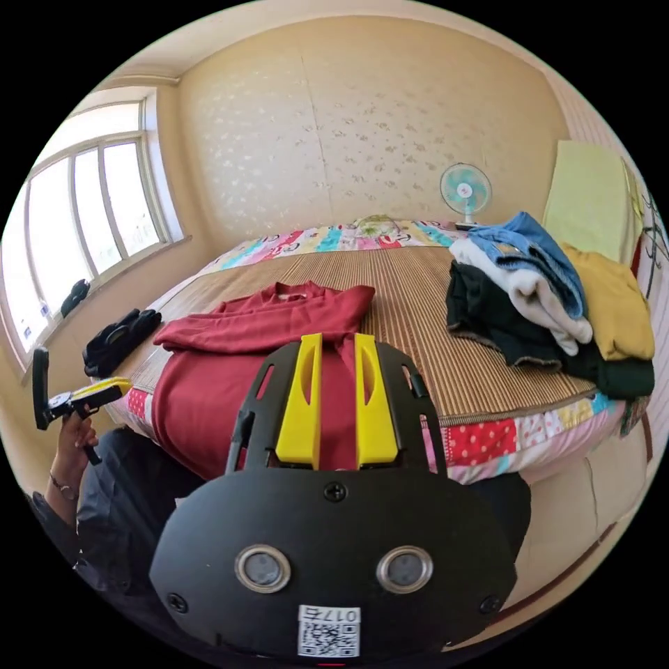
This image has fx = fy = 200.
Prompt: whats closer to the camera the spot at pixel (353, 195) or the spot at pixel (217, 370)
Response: the spot at pixel (217, 370)

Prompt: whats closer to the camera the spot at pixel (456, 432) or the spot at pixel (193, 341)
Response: the spot at pixel (456, 432)

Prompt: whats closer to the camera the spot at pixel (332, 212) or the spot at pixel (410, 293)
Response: the spot at pixel (410, 293)

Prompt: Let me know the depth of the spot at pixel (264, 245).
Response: roughly 1320 mm

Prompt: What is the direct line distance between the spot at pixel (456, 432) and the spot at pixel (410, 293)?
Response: roughly 383 mm

